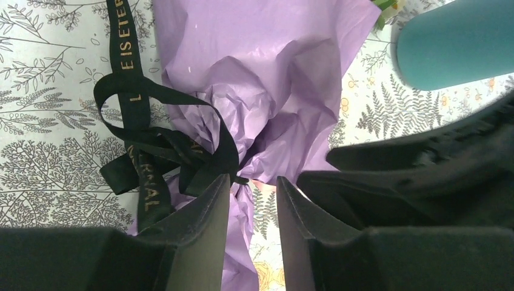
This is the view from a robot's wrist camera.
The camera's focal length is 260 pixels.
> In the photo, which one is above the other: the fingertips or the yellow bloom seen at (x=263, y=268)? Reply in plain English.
The fingertips appear above the yellow bloom seen at (x=263, y=268) in the photo.
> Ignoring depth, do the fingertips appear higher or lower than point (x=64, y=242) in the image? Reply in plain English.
The fingertips are higher in the image.
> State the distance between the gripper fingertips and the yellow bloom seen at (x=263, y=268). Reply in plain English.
Estimated at 17.9 cm.
